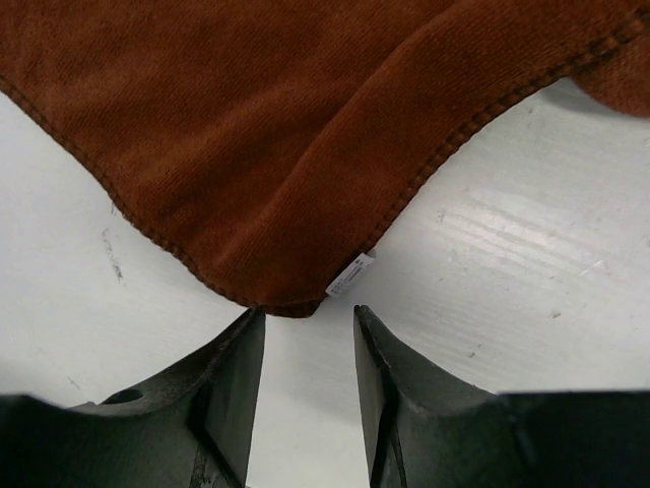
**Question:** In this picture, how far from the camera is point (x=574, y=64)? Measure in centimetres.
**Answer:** 10.5 centimetres

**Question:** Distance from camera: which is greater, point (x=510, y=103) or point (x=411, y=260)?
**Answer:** point (x=411, y=260)

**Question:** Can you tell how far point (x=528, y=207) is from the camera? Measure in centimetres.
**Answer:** 13.6 centimetres

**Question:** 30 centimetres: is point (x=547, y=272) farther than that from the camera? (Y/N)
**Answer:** N

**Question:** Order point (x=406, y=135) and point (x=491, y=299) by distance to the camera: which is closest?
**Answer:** point (x=406, y=135)

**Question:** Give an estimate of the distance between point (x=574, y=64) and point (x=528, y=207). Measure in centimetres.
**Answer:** 4.7 centimetres

